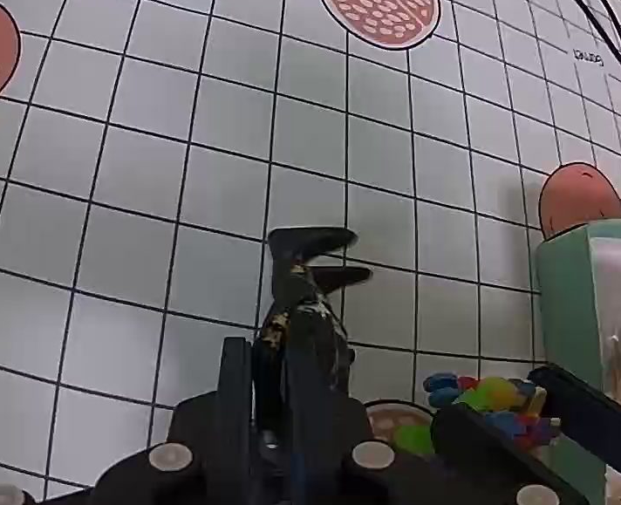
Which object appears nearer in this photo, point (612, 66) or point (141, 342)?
point (141, 342)

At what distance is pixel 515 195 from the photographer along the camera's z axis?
0.217m

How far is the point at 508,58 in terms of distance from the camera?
0.242 meters

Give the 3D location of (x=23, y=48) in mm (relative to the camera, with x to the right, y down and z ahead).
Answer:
(-96, -68, 153)

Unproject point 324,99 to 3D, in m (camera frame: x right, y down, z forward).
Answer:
(0.005, -0.056, 0.192)

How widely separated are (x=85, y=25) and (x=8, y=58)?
3.0 centimetres

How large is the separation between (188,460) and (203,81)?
136 mm

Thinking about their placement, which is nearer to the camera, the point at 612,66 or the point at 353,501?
the point at 353,501

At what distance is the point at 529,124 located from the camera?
23.4cm

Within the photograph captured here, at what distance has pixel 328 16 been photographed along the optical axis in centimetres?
20.4

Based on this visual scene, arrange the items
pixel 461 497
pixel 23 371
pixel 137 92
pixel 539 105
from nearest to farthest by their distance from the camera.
pixel 461 497, pixel 23 371, pixel 137 92, pixel 539 105

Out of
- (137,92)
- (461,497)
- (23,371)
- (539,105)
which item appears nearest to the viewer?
(461,497)

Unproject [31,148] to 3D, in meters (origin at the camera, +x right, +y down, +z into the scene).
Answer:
(-0.086, -0.032, 0.148)

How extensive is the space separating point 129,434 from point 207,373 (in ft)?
0.096

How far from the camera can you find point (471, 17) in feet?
0.787

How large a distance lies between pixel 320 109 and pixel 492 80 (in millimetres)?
96

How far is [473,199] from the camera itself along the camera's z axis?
0.206m

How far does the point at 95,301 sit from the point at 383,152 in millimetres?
114

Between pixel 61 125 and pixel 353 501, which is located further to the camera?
pixel 61 125

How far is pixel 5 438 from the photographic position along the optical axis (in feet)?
0.412

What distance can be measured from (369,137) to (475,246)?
0.058 metres

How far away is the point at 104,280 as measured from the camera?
14.8cm

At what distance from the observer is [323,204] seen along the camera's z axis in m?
0.181
